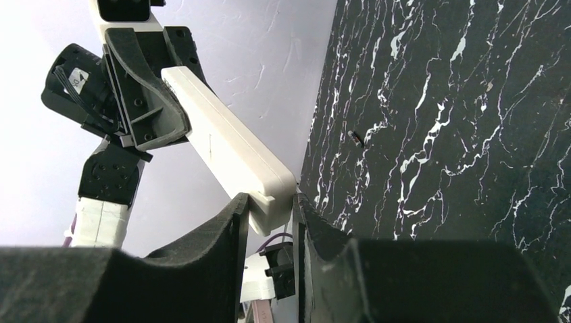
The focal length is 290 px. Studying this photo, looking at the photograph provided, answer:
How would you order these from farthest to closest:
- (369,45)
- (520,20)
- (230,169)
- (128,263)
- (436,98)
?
(369,45), (436,98), (520,20), (230,169), (128,263)

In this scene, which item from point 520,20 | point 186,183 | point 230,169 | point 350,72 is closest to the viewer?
point 230,169

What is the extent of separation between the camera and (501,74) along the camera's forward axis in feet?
0.978

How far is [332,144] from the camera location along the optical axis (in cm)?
62.5

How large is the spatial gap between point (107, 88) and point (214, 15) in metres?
0.403

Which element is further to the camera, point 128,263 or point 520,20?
point 520,20

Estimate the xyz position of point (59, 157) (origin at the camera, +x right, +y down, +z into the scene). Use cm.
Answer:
(-48.8, -0.8, 62.5)

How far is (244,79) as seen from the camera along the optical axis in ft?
2.239

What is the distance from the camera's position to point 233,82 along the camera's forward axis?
2.225 feet

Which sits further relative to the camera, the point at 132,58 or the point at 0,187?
the point at 0,187

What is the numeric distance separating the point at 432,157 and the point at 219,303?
36.2 centimetres

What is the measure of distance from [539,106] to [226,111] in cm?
28.0

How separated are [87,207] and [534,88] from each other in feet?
1.566

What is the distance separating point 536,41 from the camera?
0.271 m

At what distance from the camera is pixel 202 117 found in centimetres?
17.3

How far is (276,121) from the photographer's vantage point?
0.739m

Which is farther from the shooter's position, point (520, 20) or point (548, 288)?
point (520, 20)

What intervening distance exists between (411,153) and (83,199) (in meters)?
0.415

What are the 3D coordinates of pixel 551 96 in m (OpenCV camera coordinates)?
(0.234, -0.057, 0.256)

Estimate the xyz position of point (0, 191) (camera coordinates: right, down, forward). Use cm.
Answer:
(-60.5, 6.4, 61.5)

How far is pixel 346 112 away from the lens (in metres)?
0.585

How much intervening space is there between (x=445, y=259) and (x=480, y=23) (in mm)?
391

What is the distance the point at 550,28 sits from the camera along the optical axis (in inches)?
10.33
